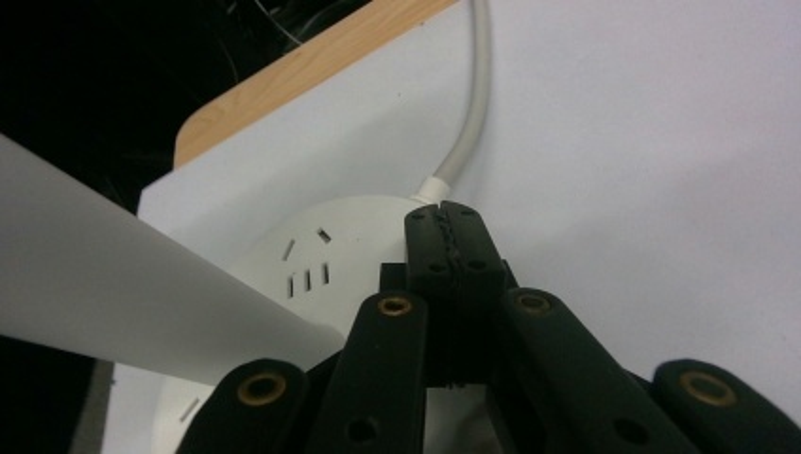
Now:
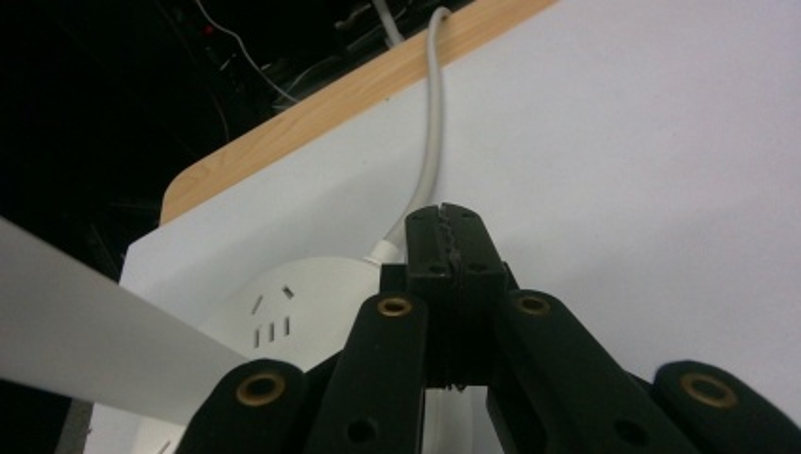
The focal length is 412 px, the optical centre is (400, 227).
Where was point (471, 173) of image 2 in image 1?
[527, 103]
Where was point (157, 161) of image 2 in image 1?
[167, 111]
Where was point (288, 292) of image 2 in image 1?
[324, 235]
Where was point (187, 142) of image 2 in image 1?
[197, 91]
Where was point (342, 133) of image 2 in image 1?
[372, 63]
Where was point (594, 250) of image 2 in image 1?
[686, 189]
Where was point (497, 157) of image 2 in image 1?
[559, 84]
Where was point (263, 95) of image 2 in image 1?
[273, 40]
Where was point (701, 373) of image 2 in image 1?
on the gripper
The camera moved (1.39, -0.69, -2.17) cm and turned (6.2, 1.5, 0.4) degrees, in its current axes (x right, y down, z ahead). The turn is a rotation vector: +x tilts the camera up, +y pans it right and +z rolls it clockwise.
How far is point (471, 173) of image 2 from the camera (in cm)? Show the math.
Match in image 1: (527, 103)
Lens distortion: small
Corrected for the turn = (527, 103) rotated by (-6.2, -1.5, -0.4) degrees = (511, 150)
Disparity in x = 511 - 471 = 40 px
Pixels from centre = 511 - 400 = 111 px
Depth = (focal length · move right - pixels from centre · move ahead) / disparity = (412 · 1.39 - 111 · (-2.17)) / 40 = (572.68 - (-240.87)) / 40 = 813.55 / 40 = 20.3 cm
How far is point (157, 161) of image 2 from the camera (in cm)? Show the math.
Match in image 1: (167, 111)
Lens distortion: small
Corrected for the turn = (167, 111) rotated by (-6.2, -1.5, -0.4) degrees = (158, 158)
Disparity in y = 158 - 161 = -3 px, too small to triangulate
Depth ≈ 117.6 cm
